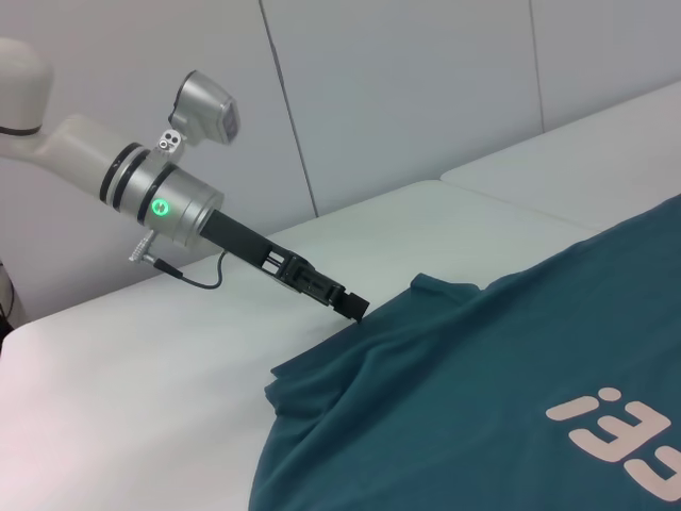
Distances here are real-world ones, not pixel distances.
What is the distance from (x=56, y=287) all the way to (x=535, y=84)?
0.742 meters

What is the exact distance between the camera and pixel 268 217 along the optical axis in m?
0.908

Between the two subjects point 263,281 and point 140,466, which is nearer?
point 140,466

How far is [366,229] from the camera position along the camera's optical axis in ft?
2.702

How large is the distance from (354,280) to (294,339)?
11.6 cm

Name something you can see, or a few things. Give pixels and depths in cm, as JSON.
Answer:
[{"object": "pale wall", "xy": [425, 85], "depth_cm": 92.4}]

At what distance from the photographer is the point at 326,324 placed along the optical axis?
0.616 meters

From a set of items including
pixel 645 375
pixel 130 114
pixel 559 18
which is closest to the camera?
pixel 645 375

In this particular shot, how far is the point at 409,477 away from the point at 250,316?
1.037 ft

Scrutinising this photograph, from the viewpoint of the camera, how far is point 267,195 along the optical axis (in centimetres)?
89.7

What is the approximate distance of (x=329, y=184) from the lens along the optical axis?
3.029 feet

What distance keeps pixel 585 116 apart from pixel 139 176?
792 mm

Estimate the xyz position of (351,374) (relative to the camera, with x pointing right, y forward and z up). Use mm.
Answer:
(4, 508, -92)

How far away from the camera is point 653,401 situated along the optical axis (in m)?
0.405

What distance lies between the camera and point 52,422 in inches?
22.49

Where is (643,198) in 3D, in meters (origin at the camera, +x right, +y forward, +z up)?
(0.318, 0.698, 0.064)

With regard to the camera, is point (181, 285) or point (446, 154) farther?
point (446, 154)

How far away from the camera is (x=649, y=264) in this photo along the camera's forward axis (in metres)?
0.560
